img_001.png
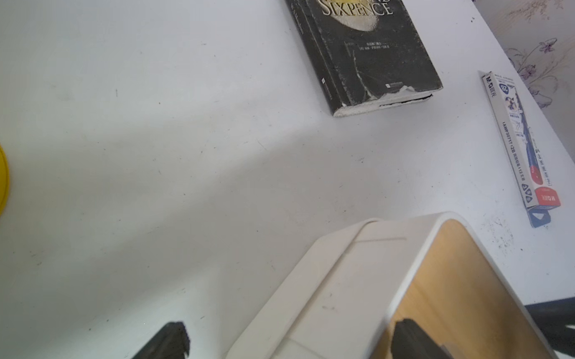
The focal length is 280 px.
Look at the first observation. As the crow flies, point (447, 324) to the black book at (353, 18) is 280 millimeters.
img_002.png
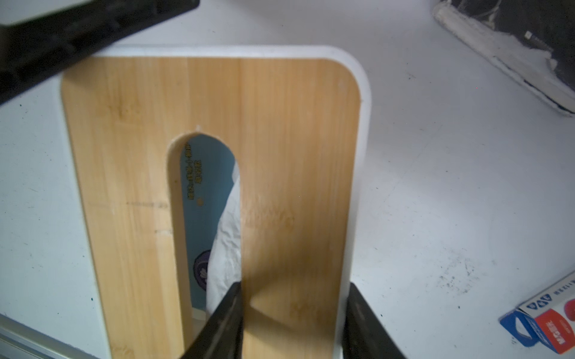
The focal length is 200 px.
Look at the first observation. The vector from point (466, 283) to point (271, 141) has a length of 159 millimeters.
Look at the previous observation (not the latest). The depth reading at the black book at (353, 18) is 293 millimeters.
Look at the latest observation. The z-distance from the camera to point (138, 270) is 93 millimeters.
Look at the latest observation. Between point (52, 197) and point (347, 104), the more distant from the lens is point (52, 197).
